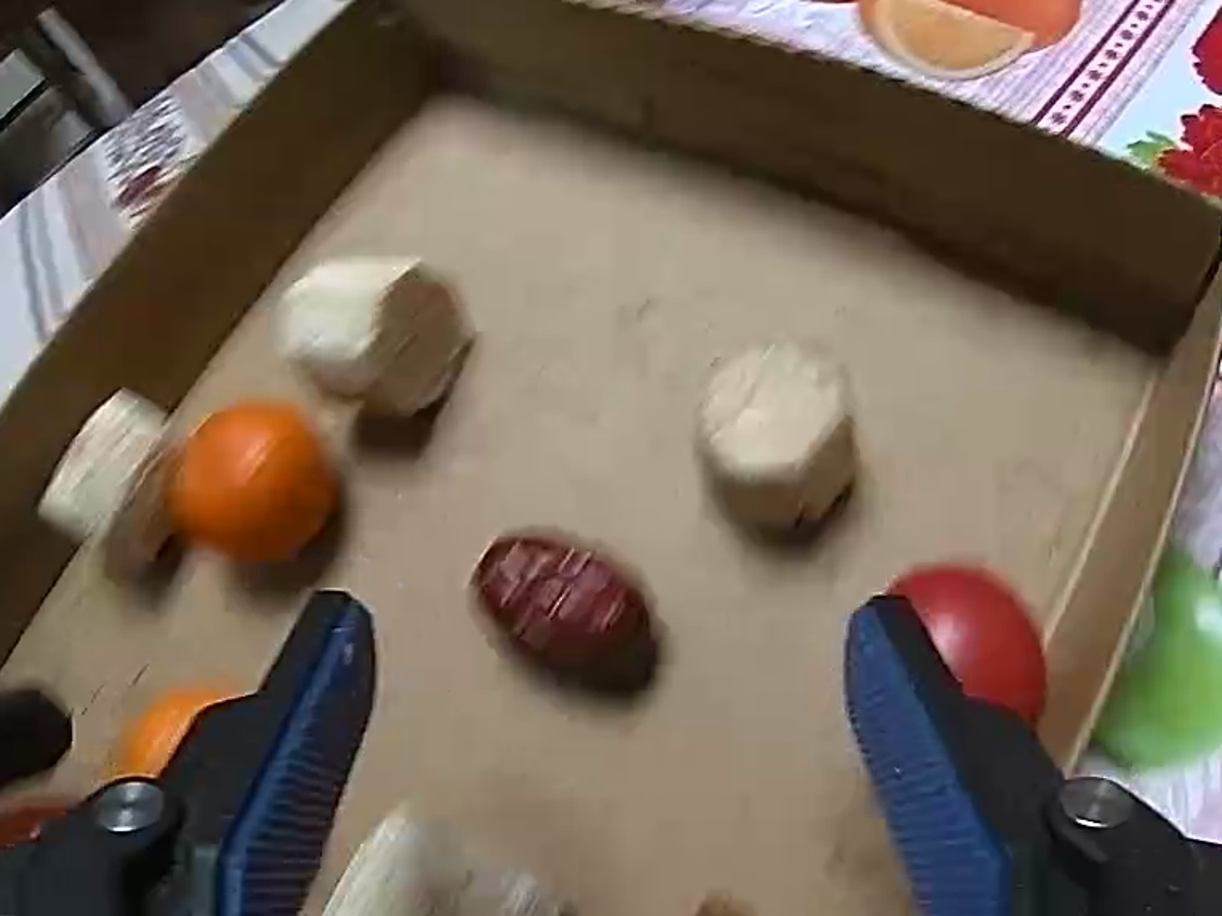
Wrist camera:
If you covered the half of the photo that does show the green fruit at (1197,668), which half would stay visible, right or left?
Left.
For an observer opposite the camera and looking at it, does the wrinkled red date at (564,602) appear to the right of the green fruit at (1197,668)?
Yes.
